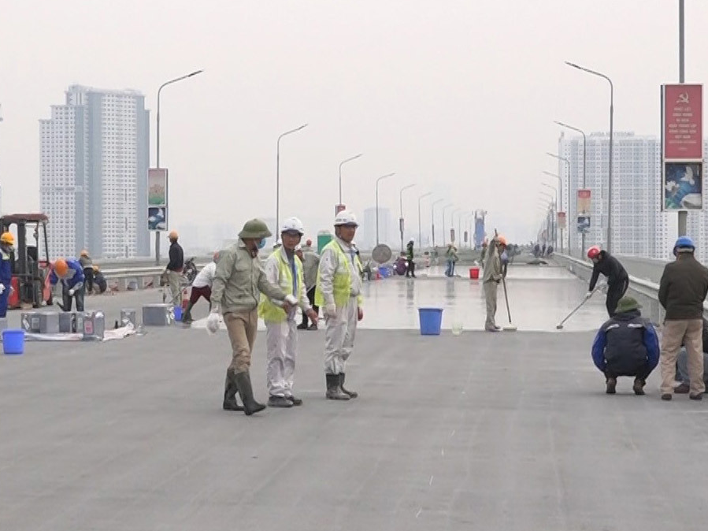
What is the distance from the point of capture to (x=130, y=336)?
912 inches

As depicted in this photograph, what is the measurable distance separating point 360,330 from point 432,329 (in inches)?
71.0

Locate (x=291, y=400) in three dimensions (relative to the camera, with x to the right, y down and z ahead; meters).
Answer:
(-0.60, 1.30, 13.32)

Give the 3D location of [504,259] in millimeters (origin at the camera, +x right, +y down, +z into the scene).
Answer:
(3040, -119, 27930)

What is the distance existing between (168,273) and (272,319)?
1886 cm

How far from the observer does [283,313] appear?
1334cm

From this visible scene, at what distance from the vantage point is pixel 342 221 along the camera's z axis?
565 inches

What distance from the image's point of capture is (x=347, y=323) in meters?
14.1

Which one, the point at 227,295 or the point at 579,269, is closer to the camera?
the point at 227,295

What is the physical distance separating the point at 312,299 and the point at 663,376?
555 inches

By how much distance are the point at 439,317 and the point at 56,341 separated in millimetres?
6407

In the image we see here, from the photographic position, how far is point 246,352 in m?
12.8

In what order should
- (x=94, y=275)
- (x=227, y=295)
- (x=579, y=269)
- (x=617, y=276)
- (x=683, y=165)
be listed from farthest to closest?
(x=579, y=269) → (x=94, y=275) → (x=683, y=165) → (x=617, y=276) → (x=227, y=295)

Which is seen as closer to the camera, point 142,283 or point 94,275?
point 94,275

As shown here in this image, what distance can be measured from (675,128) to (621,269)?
488cm

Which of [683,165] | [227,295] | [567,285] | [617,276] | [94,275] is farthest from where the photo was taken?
[567,285]

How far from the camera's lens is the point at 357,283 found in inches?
565

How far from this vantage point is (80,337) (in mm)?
22145

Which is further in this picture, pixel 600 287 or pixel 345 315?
pixel 600 287

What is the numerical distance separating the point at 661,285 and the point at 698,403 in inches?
53.5

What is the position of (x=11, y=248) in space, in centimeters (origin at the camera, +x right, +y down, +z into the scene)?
(-701, -35, 2862)

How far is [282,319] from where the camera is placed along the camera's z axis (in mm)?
13369

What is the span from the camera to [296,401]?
13.4 meters
